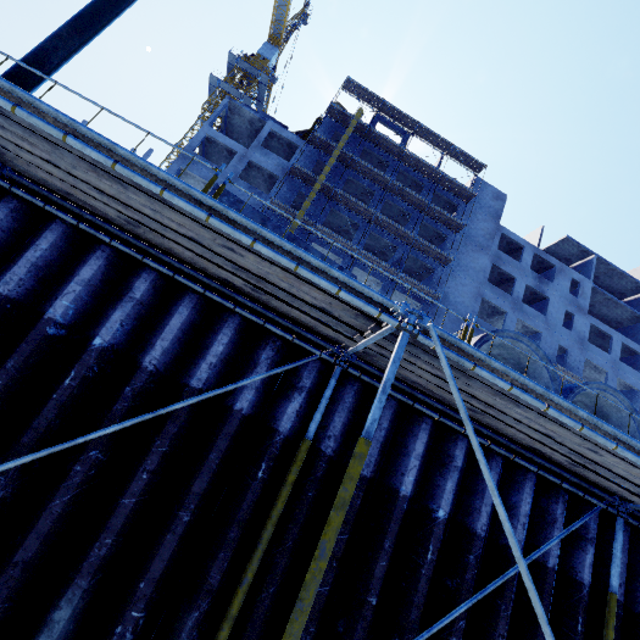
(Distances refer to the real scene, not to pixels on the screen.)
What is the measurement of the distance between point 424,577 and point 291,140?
118 ft

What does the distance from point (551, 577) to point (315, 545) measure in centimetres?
280

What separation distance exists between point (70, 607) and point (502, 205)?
44568 mm

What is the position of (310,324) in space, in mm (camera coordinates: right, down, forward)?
(-100, 46, 4028)

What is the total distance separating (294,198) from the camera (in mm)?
32974

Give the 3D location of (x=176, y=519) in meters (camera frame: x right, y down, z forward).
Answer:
(-1.30, 1.81, 3.56)

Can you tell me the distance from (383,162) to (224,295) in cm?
3772

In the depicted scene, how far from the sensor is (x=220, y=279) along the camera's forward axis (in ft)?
14.4

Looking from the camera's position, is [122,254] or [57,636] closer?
[57,636]

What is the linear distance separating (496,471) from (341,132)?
123 ft

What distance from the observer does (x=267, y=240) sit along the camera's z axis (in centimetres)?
294

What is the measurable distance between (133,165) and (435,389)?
3.46 meters

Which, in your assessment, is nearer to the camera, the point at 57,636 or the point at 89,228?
the point at 57,636

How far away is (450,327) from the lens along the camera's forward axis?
33.9 meters

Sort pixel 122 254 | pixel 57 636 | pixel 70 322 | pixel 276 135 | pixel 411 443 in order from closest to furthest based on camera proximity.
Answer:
pixel 57 636, pixel 70 322, pixel 122 254, pixel 411 443, pixel 276 135

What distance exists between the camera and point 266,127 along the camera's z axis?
34.2 meters

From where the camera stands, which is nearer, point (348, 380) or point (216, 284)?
point (216, 284)

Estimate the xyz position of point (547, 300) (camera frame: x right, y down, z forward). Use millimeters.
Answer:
(22434, -1964, 38314)

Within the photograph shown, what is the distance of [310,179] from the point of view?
32.8 meters

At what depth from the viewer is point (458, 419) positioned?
4723 mm

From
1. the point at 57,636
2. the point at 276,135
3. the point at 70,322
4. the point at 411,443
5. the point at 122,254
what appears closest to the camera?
the point at 57,636

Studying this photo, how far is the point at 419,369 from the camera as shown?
3905 mm

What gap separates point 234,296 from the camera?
4.17 metres
